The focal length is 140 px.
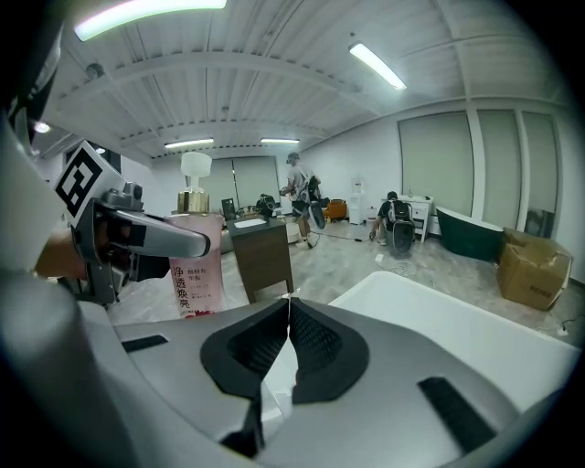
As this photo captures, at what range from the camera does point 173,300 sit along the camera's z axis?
4.234 ft

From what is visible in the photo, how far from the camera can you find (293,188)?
2097 millimetres

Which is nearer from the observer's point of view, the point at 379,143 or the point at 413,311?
the point at 413,311

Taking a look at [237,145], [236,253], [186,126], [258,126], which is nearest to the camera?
[236,253]

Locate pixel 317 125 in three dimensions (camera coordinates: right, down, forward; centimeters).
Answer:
(68.5, -299.9, 331.9)

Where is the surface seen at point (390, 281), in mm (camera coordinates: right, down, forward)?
(488, 252, 589)

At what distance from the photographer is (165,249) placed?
113 millimetres

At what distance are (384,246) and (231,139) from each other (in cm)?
478.8

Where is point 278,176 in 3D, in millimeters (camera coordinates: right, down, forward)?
(-587, -2155, 5188)

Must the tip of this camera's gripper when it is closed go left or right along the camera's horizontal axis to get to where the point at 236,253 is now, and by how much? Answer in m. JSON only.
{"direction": "left", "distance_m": 0.436}

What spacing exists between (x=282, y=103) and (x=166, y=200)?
15.138ft

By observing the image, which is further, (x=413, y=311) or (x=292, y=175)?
(x=292, y=175)

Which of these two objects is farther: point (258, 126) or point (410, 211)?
point (258, 126)

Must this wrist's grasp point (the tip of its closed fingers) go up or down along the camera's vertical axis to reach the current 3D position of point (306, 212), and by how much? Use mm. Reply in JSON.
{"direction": "up", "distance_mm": 366}

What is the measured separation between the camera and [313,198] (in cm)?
210.7

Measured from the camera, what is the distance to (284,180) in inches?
209.24

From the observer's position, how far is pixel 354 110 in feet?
7.898

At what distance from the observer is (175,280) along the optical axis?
134mm

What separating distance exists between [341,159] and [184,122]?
4091 millimetres

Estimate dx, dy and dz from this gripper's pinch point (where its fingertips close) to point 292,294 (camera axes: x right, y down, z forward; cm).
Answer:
(-0.6, 58.9, 123.4)

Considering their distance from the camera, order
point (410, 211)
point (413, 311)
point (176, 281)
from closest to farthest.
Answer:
point (176, 281), point (413, 311), point (410, 211)

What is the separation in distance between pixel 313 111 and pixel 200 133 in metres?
2.768

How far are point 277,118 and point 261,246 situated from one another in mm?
3323

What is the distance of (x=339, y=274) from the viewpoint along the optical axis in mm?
1574

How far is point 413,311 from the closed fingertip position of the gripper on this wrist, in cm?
69.1

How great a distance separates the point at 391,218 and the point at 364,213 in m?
1.874

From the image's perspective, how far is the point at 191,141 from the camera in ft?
8.184
